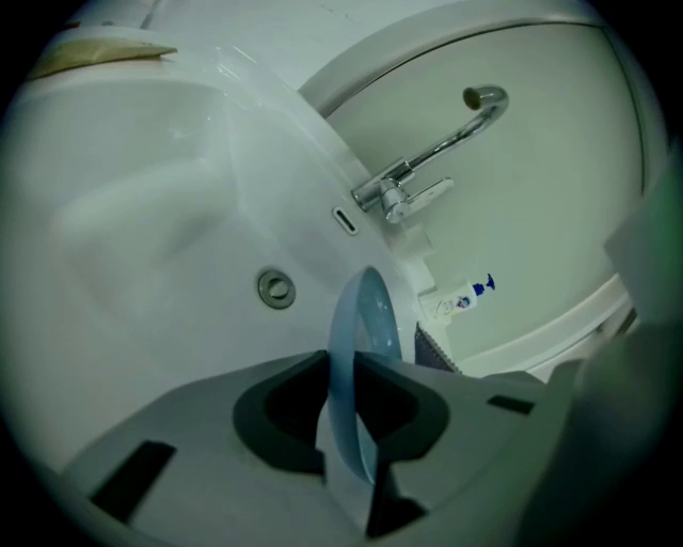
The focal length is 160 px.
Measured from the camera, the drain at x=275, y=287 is 9.3in away.
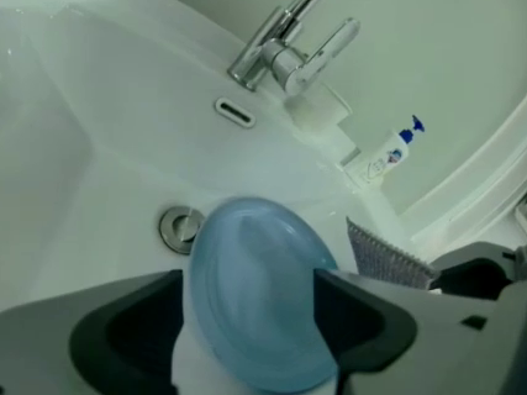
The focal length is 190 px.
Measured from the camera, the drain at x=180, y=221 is 8.4in away.
